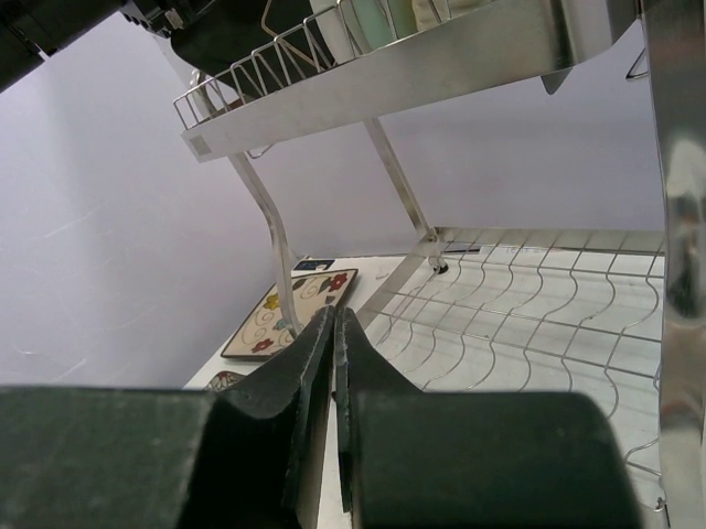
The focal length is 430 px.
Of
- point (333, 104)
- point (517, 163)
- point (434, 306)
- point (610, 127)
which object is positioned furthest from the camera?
point (434, 306)

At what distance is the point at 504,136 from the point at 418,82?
408 mm

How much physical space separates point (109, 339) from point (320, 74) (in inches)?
26.33

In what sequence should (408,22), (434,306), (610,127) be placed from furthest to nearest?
(434,306)
(610,127)
(408,22)

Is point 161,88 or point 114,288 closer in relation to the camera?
point 114,288

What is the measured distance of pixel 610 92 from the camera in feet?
1.521

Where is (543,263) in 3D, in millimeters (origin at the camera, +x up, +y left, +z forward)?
(10, -259, 587)

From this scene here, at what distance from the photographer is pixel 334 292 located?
2.520ft

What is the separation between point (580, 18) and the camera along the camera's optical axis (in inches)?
5.69

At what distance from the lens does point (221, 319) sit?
0.878m

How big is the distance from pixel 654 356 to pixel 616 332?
0.150 feet

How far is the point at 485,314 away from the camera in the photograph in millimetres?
564

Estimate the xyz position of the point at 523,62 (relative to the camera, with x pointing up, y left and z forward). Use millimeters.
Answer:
(79, -64, 161)

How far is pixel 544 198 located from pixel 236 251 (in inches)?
23.56

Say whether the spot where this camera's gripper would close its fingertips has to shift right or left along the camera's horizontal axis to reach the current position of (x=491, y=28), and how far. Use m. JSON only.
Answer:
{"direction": "right", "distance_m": 0.058}

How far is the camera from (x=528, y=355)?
1.581ft

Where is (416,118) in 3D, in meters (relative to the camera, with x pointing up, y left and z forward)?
(0.218, -0.090, 0.616)

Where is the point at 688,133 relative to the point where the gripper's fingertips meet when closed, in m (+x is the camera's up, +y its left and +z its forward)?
(0.073, -0.145, 0.028)

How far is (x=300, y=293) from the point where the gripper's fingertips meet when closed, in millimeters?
683

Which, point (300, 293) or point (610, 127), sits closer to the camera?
point (610, 127)

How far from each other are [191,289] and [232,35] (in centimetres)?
60.0

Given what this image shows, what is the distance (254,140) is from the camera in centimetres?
31.8

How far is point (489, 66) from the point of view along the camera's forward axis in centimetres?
17.1

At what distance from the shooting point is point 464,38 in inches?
6.71

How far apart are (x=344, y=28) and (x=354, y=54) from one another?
0.014 metres

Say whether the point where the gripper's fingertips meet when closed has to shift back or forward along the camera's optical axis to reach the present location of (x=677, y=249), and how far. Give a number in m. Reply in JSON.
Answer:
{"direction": "forward", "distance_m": 0.050}

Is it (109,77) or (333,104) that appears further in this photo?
(109,77)
